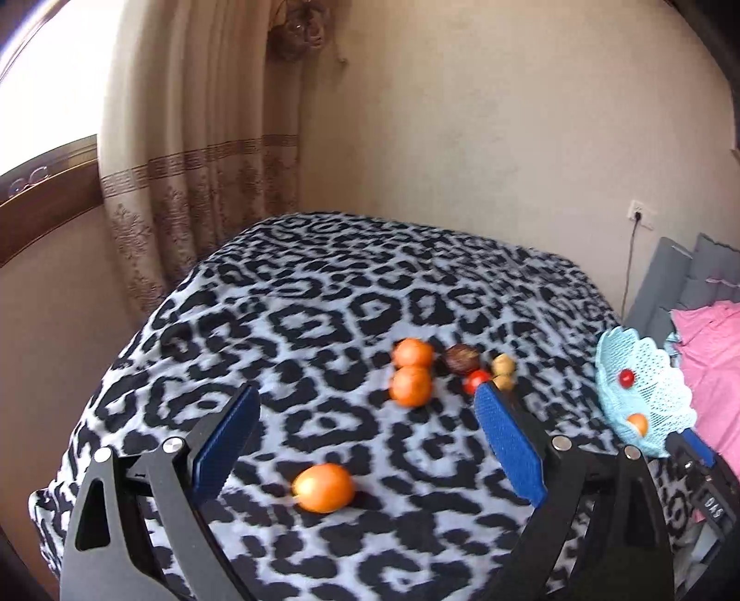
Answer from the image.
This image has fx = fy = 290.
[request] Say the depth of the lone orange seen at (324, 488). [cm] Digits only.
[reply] 16.2
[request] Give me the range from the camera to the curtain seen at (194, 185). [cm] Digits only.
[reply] 55.2
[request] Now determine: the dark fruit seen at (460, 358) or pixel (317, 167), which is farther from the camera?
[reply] pixel (317, 167)
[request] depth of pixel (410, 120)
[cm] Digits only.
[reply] 89.7
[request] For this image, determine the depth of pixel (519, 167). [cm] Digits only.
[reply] 87.1
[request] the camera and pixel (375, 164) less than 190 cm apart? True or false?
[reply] true
